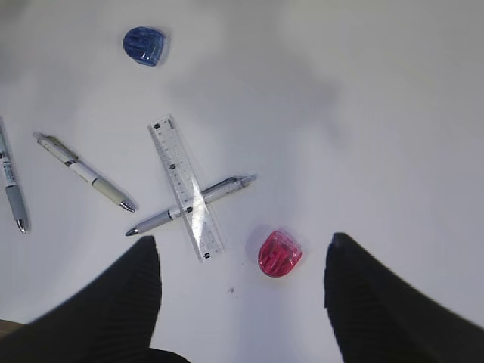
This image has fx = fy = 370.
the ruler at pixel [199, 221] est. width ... 2.8 centimetres.
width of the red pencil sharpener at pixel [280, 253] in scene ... 3.7 centimetres.
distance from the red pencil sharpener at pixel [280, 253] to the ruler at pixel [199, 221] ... 9.1 centimetres.
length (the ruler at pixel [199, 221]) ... 15.8 centimetres.
